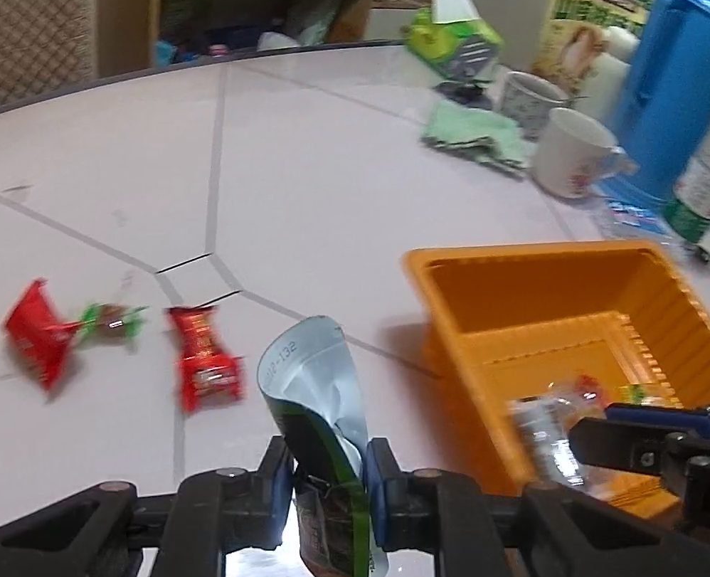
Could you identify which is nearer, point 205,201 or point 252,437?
point 252,437

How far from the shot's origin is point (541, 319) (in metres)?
0.422

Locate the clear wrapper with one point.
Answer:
(549, 447)

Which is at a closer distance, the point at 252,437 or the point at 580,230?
the point at 252,437

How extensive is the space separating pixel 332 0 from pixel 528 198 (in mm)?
1010

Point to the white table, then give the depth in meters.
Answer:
(61, 169), 0.437 meters

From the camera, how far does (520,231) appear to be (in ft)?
1.703

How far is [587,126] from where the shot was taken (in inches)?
22.54

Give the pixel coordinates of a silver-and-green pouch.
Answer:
(321, 411)

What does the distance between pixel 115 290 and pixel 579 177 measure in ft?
1.601

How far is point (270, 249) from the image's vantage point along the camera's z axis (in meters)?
0.418

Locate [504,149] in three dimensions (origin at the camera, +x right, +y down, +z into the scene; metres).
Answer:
(0.174, -0.162, 0.588)

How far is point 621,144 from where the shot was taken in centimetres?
59.9

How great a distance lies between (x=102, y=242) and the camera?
0.385 metres

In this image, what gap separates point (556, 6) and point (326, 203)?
523 mm

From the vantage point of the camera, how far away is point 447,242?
0.477 m

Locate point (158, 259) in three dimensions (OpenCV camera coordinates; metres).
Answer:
(-0.149, -0.023, 0.385)

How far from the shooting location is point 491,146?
22.94 inches

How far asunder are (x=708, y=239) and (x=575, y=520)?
0.740 metres

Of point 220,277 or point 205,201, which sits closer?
point 220,277
